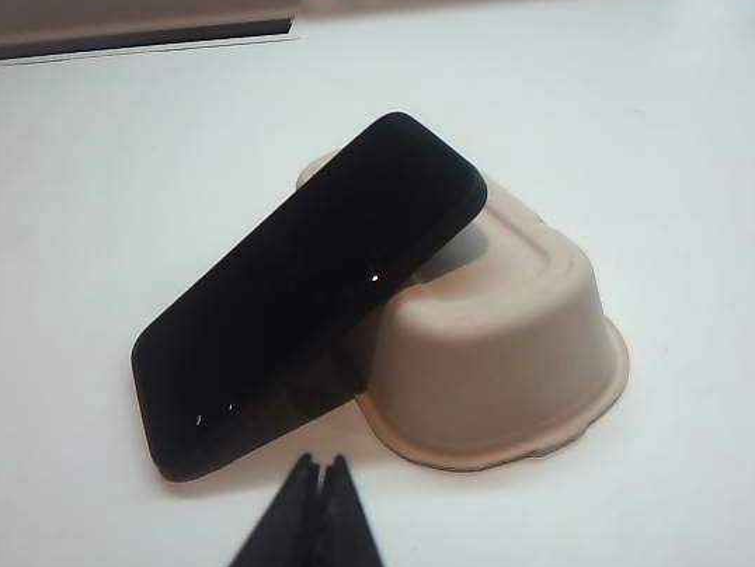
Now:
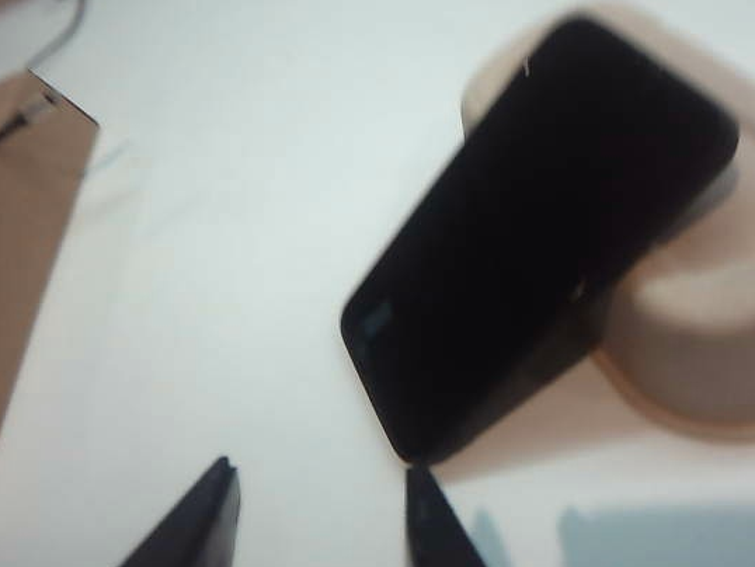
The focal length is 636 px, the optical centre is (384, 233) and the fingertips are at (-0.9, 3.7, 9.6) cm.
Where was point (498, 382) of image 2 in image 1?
[270, 380]
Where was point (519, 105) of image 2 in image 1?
[345, 164]
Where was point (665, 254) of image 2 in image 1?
[425, 287]
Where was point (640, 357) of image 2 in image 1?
[394, 378]
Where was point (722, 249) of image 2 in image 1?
[467, 287]
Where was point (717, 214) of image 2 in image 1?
[468, 266]
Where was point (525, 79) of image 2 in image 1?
[354, 146]
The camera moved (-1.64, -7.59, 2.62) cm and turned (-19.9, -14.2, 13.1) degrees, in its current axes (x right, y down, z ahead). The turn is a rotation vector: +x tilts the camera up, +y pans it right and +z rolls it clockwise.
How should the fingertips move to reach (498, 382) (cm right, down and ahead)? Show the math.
In image 1: (270, 380)
Lens distortion: small
Corrected for the turn = (270, 380) rotated by (19.9, 14.2, -13.1) degrees = (440, 160)
Disparity in y = 160 - 382 = -222 px
Pixels from centre = 160 - 233 = -73 px
Depth = (focal length * move down - pixels from centre * move ahead) / disparity = (636 * (-7.59) - (-73) * 2.62) / (-222) = (-4827.24 - (-191.26)) / (-222) = -4635.98 / (-222) = 20.9 cm
Right of the camera = (x - centre x) * depth / focal length = (498 - 384) * 20.9 / 636 = 3.7 cm
Down from the camera = (y - centre y) * depth / focal length = (382 - 233) * 20.9 / 636 = 4.9 cm
Offset = (right, down, depth) - fingertips = (3.7, 4.9, 20.9) - (-0.9, 3.7, 9.6) = (4.6, 1.2, 11.3) cm
Is that point where the fingertips would close? no
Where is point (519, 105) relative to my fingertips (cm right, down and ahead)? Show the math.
In image 1: (345, 164)
Lens distortion: small
Corrected for the turn = (345, 164) rotated by (19.9, 14.2, -13.1) degrees = (464, -87)
Disparity in y = -87 - 105 = -192 px
Pixels from centre = -87 - 233 = -320 px
Depth = (focal length * move down - pixels from centre * move ahead) / disparity = (636 * (-7.59) - (-320) * 2.62) / (-192) = (-4827.24 - (-838.4)) / (-192) = -3988.84 / (-192) = 20.8 cm
Right of the camera = (x - centre x) * depth / focal length = (519 - 384) * 20.8 / 636 = 4.4 cm
Down from the camera = (y - centre y) * depth / focal length = (105 - 233) * 20.8 / 636 = -4.2 cm
Offset = (right, down, depth) - fingertips = (4.4, -4.2, 20.8) - (-0.9, 3.7, 9.6) = (5.3, -7.9, 11.2) cm
Is that point where the fingertips would close? no
